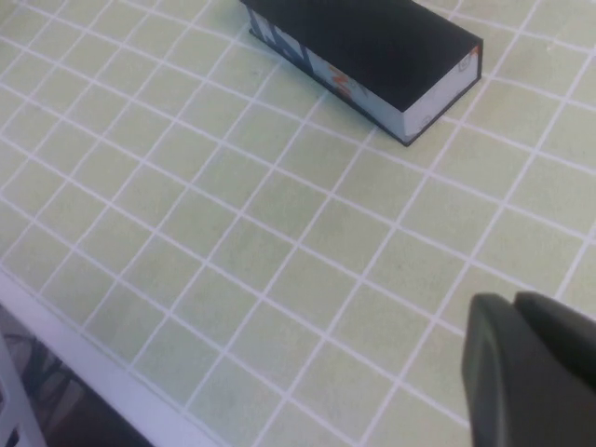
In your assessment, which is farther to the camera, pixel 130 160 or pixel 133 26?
pixel 133 26

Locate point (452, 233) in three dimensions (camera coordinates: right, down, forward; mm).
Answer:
(96, -1, 347)

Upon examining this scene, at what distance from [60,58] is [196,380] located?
340mm

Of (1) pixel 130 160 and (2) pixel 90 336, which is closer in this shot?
(2) pixel 90 336

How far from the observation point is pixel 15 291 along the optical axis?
41.3 cm

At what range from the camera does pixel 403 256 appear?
349 millimetres

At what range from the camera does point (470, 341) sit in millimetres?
115

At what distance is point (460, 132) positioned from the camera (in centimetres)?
37.4

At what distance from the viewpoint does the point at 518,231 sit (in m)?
0.336

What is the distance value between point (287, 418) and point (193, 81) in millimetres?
274

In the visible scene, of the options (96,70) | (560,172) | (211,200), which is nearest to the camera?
(560,172)

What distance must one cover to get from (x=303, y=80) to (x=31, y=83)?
26.1 cm

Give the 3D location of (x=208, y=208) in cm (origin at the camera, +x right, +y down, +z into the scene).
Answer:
(-6.1, -1.9, 39.3)

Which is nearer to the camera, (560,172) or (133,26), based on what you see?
(560,172)

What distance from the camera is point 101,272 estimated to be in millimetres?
393

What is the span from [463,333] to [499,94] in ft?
0.548

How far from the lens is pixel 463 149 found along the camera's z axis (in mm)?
369

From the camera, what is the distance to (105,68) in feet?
1.623

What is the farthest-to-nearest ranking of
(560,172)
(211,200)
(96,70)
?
(96,70)
(211,200)
(560,172)

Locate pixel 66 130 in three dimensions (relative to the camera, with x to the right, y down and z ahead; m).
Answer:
(-0.191, -0.087, 0.473)

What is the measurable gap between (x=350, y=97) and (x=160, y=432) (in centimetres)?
24.8

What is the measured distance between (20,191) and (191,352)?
21.3 centimetres

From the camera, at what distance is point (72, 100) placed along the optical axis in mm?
489
